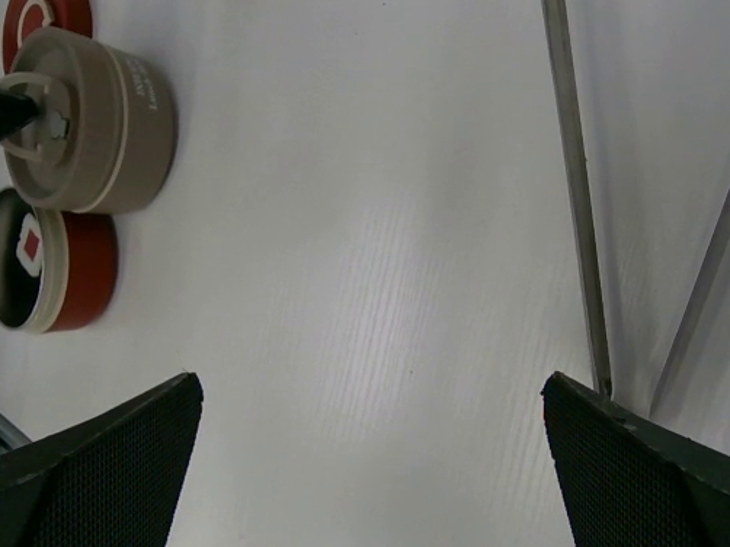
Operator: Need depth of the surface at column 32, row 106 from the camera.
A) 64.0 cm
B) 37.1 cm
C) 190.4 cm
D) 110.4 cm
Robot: B
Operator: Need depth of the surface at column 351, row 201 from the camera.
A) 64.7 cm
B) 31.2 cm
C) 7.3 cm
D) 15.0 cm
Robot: B
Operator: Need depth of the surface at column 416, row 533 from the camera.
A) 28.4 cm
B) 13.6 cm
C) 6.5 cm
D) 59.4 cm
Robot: A
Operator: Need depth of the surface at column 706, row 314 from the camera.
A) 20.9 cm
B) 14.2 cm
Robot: A
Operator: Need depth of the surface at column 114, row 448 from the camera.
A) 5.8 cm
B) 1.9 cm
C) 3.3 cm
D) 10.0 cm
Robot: D
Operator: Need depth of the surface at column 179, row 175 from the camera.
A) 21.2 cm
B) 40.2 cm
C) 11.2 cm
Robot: B
